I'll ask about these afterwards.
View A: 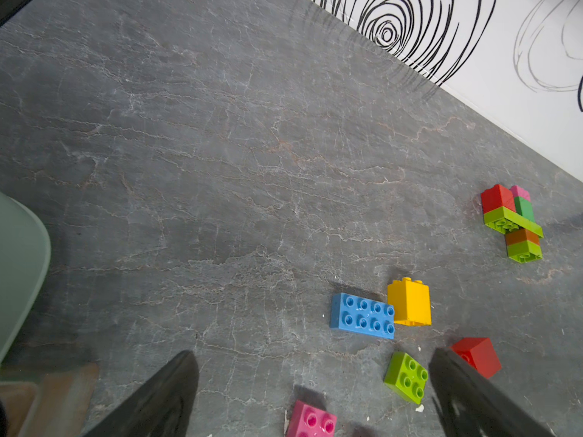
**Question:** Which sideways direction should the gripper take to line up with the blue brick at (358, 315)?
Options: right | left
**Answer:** right

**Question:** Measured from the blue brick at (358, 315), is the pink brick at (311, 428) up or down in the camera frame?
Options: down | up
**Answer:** down

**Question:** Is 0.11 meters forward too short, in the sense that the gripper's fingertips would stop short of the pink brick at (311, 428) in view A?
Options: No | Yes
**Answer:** No

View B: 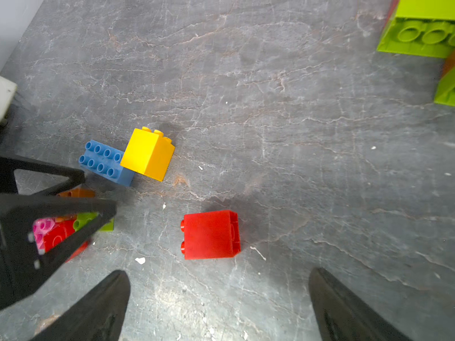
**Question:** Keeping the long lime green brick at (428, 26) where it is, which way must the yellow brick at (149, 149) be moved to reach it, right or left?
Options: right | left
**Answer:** right

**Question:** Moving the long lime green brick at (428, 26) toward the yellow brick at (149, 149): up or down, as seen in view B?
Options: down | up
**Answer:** down

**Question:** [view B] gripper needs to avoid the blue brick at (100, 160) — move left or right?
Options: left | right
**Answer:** right

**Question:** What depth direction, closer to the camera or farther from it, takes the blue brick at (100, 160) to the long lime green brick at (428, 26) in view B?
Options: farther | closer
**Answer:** closer

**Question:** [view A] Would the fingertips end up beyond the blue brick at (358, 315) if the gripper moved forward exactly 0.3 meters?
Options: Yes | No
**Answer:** Yes

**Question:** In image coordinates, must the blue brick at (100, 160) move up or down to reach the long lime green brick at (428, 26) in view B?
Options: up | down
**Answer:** up

